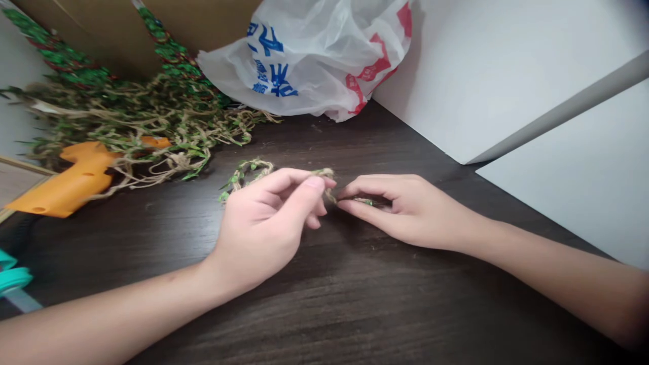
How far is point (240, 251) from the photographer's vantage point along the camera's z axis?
104 millimetres

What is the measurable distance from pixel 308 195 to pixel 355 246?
107mm

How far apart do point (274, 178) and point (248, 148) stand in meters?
0.192

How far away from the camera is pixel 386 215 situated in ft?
0.476

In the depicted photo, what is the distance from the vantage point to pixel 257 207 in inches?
4.54

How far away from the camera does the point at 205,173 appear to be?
24.5cm

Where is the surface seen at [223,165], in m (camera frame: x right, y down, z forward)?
(-0.151, -0.039, 0.256)

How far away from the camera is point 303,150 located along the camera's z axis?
0.278m

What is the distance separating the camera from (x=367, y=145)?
0.288 meters

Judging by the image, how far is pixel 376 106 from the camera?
0.376 meters

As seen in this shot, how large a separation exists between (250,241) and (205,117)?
33.0 centimetres

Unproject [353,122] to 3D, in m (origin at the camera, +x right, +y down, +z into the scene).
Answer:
(0.073, -0.165, 0.331)

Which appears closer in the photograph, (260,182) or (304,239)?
(260,182)

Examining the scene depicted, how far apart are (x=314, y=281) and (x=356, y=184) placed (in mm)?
130

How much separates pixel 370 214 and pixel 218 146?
0.288 m

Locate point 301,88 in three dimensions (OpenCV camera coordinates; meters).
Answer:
(-0.029, -0.212, 0.271)

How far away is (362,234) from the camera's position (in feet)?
0.604

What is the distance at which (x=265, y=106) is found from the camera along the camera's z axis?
307mm

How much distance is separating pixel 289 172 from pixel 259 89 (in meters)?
0.228
